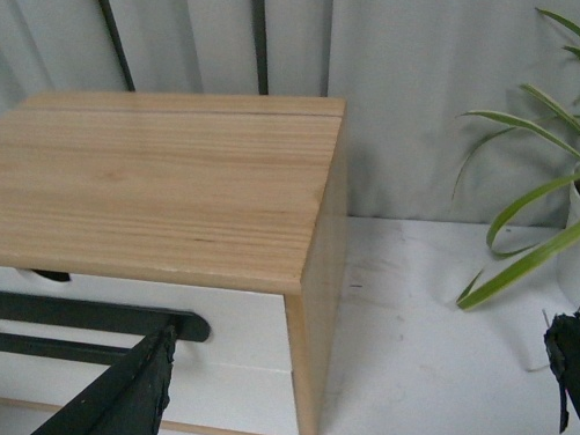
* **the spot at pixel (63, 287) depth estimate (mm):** 308
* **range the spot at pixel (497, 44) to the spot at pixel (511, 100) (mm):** 64
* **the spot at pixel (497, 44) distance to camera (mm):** 452
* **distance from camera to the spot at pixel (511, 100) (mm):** 483
